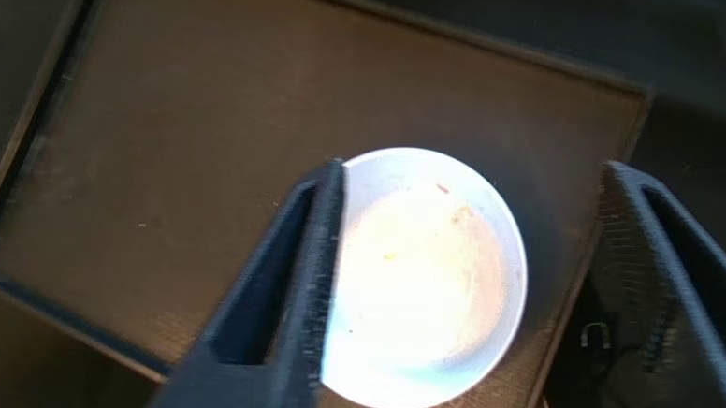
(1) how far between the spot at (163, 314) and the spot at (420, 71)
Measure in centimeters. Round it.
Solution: Approximately 21 cm
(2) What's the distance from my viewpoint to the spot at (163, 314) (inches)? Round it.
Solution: Approximately 15 in
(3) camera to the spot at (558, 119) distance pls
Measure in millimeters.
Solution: Approximately 318 mm
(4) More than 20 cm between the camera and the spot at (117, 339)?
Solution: Yes
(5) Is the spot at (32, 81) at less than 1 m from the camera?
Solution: Yes
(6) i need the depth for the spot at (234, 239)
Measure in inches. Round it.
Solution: Approximately 15 in
